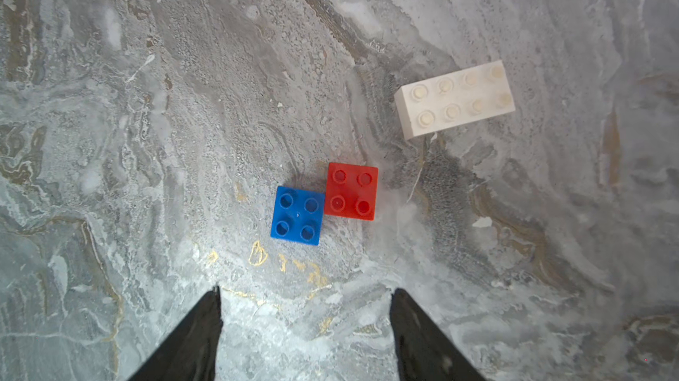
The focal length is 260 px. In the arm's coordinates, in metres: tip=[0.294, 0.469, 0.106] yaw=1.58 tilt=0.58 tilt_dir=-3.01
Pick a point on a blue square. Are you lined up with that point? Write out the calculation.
Blue square: at (297, 216)
Where the gripper would land: (318, 250)
Gap right in the picture ≈ -0.014 m
Gap up in the picture ≈ 0.023 m
Picture right, in the arm's axes = (cos(yaw), sin(yaw)) = (cos(1.58), sin(1.58)) = (-0.009, 1.000)
Picture up, in the arm's axes = (-sin(yaw), cos(yaw)) = (-1.000, -0.009)
Move = gap right * picture right + gap up * picture up = -0.014 * (-0.009, 1.000) + 0.023 * (-1.000, -0.009) = (-0.023, -0.014) m
Goal = tip + move = (0.294, 0.469) + (-0.023, -0.014) = (0.271, 0.455) m
Length of the move = sqrt((-0.023)^2 + (-0.014)^2) = 0.027 m
Lined up (within 0.02 m)? 0.027 >= 0.02, so no
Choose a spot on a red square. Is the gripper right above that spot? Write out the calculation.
Red square: at (351, 190)
Where the gripper would land: (318, 250)
Gap right in the picture ≈ 0.021 m
Gap up in the picture ≈ 0.039 m
Picture right, in the arm's axes = (cos(yaw), sin(yaw)) = (cos(1.58), sin(1.58)) = (-0.009, 1.000)
Picture up, in the arm's axes = (-sin(yaw), cos(yaw)) = (-1.000, -0.009)
Move = gap right * picture right + gap up * picture up = 0.021 * (-0.009, 1.000) + 0.039 * (-1.000, -0.009) = (-0.039, 0.021) m
Goal = tip + move = (0.294, 0.469) + (-0.039, 0.021) = (0.255, 0.490) m
Length of the move = sqrt((-0.039)^2 + 0.021^2) = 0.044 m
Lined up (within 0.02 m)? 0.044 >= 0.02, so no
